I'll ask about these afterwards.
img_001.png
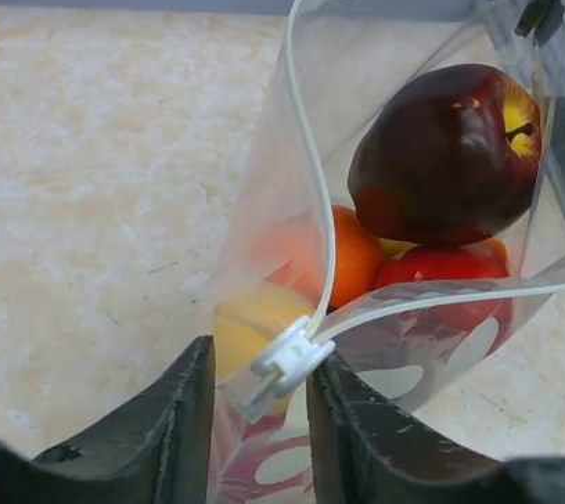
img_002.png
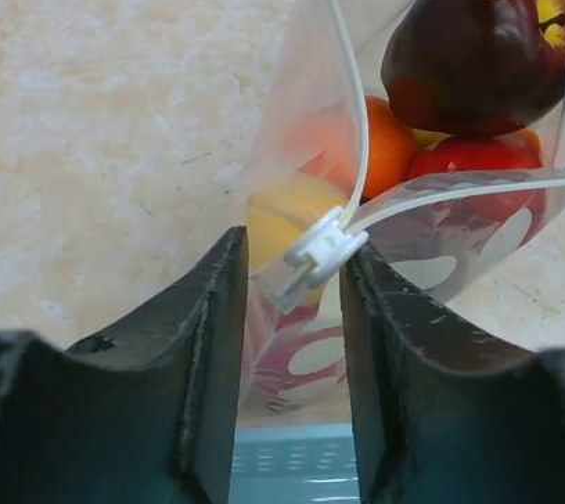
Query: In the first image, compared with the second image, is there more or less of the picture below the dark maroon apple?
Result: less
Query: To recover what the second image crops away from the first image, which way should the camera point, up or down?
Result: up
